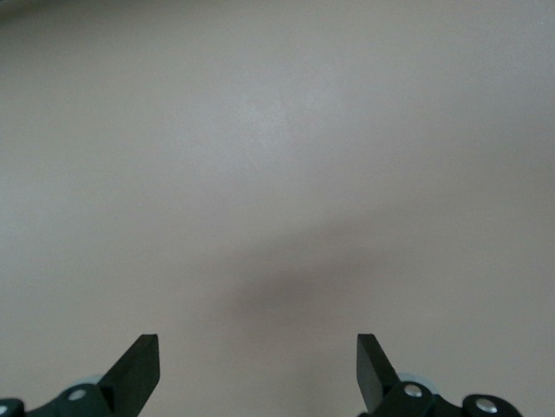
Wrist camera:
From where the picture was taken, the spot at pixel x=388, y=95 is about 0.52 m away.
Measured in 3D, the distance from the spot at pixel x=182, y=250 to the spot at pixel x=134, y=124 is 0.22 m.
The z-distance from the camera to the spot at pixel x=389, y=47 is 0.51 m.
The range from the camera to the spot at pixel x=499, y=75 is 0.52 m.
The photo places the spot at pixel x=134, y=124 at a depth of 0.53 m.
